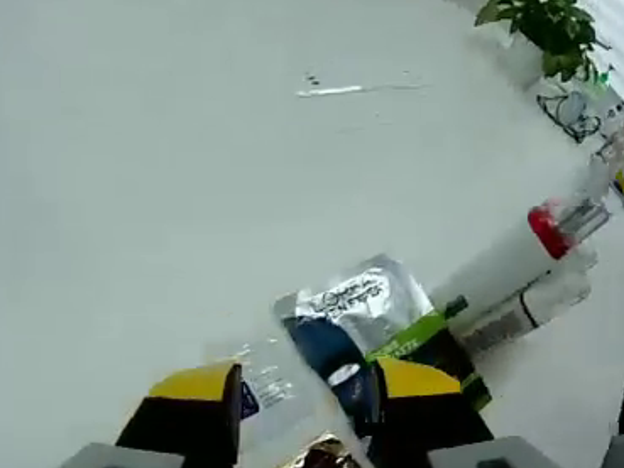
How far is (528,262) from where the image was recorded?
0.194 metres

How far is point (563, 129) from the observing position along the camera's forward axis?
0.783 m

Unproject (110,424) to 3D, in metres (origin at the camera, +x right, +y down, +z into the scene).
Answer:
(-0.111, 0.111, 0.158)

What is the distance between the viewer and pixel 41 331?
16.6cm

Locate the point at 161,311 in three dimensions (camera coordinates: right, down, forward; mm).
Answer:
(-94, 50, 208)

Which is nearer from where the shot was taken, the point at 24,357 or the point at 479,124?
the point at 24,357

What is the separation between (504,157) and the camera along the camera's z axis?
1.643ft

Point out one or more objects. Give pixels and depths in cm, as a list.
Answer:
- white table (115, 146): 25.6 cm
- sachets (339, 318): 24.6 cm

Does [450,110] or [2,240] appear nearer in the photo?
[2,240]

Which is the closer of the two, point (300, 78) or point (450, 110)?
point (300, 78)

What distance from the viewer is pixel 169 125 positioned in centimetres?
29.0

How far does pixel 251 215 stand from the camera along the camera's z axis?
0.273 m

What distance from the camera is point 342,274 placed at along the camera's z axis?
27.2cm

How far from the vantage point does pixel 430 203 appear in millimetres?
360

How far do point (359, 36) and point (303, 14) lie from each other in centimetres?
10.5

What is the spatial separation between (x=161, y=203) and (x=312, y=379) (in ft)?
0.535

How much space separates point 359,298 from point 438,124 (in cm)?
32.4

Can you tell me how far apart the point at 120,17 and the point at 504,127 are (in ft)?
2.168
